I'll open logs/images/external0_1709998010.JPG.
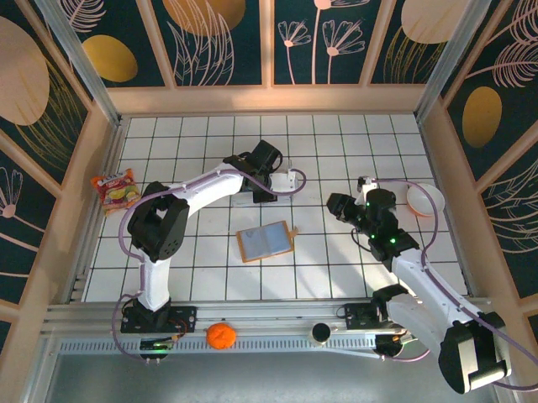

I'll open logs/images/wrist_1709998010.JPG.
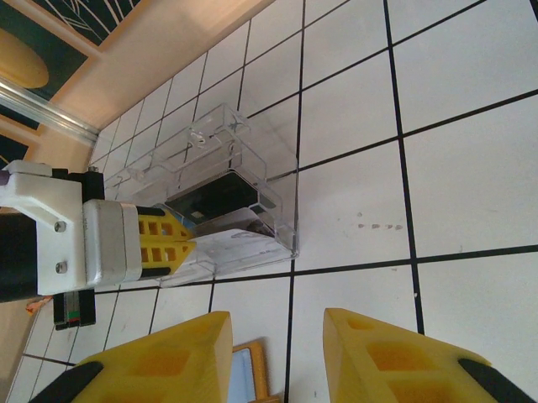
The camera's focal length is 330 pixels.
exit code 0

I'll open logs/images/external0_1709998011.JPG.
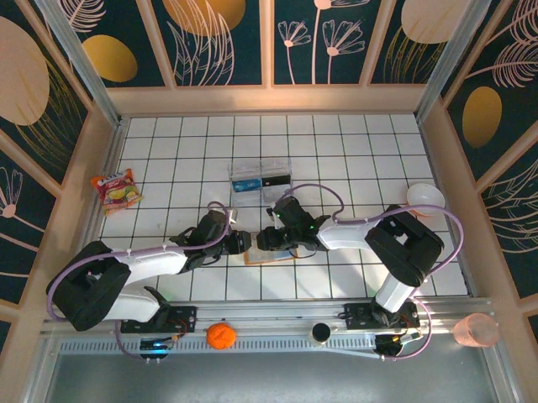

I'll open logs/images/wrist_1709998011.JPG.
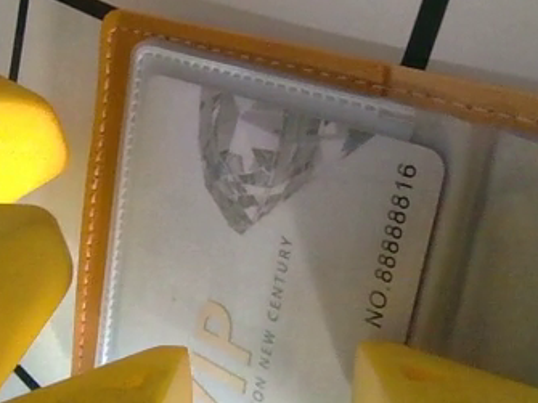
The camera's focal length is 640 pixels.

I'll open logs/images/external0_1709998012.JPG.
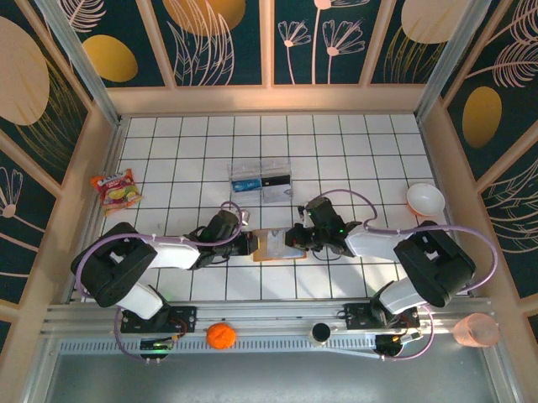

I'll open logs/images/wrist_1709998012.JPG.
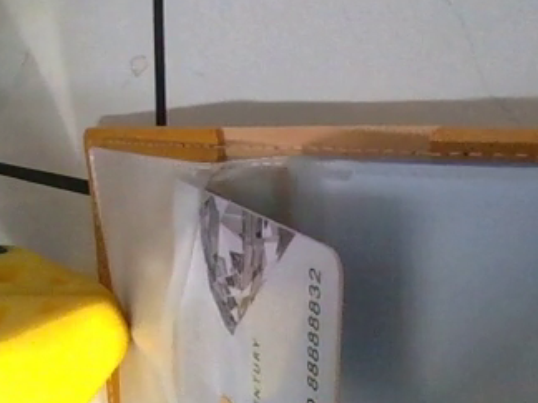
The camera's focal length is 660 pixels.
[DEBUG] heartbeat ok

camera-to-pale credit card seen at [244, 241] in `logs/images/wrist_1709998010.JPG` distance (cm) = 29
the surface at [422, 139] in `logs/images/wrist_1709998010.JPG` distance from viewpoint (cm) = 25
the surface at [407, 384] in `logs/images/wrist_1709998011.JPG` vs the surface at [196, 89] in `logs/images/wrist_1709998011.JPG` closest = surface at [407, 384] in `logs/images/wrist_1709998011.JPG`
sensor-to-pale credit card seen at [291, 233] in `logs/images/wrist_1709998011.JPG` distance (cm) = 10
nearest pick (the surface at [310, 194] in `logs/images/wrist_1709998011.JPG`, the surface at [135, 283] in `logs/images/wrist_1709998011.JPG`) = surface at [310, 194] in `logs/images/wrist_1709998011.JPG`
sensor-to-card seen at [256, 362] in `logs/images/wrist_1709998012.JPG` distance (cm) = 10
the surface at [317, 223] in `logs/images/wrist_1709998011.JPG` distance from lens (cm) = 10
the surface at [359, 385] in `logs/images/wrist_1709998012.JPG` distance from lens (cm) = 11
